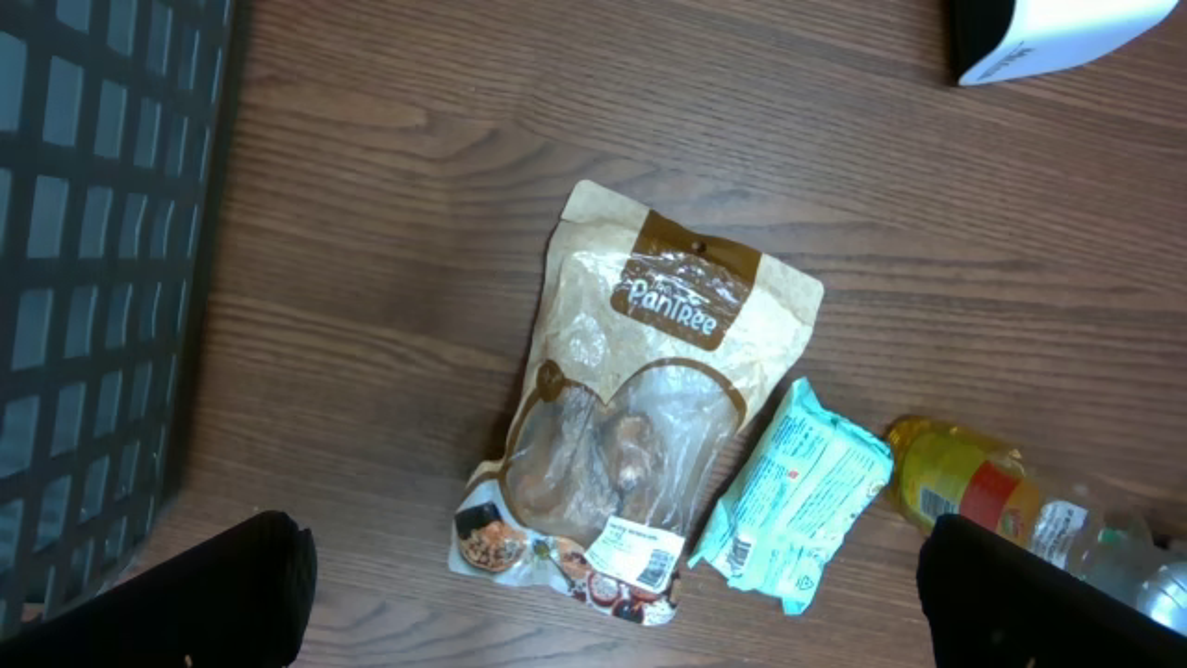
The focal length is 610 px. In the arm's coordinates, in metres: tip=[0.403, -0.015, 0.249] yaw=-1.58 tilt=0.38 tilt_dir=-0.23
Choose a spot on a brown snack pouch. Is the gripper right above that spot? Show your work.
Brown snack pouch: pixel (677, 314)
Spot straight below the gripper: (555, 363)
Error right in the image: about 0.068 m
Error up in the image: about 0.026 m
Image right, in the arm's axes = (cos(yaw), sin(yaw)) = (cos(-1.58), sin(-1.58)) = (-0.009, -1.000)
Image up, in the arm's axes = (-sin(yaw), cos(yaw)) = (1.000, -0.009)
Move = error right * image right + error up * image up = 0.068 * (-0.009, -1.000) + 0.026 * (1.000, -0.009) = (0.025, -0.068) m
New position = tip + move = (0.403, -0.015) + (0.025, -0.068) = (0.428, -0.083) m
Distance to move = sqrt(0.025^2 + (-0.068)^2) = 0.072 m
Lined up (within 0.02 m)? 0.072 >= 0.02, so no
